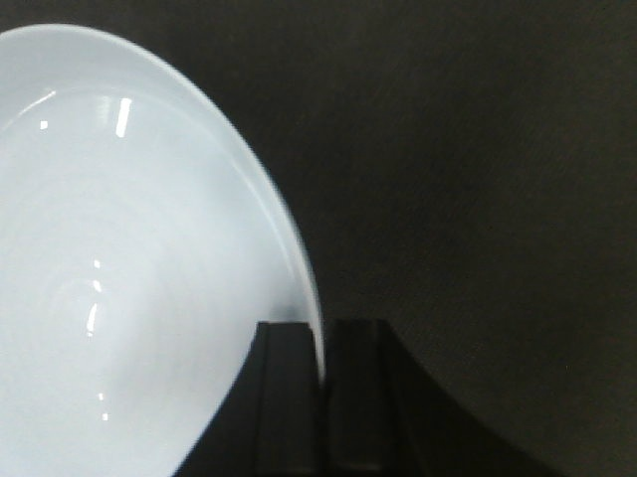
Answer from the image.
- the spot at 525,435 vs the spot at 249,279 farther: The spot at 525,435.
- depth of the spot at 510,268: 230 millimeters.
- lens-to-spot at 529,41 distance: 234 millimeters.
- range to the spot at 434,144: 239 millimeters.
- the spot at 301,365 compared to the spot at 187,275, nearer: The spot at 301,365.
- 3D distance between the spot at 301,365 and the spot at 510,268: 165 millimeters.
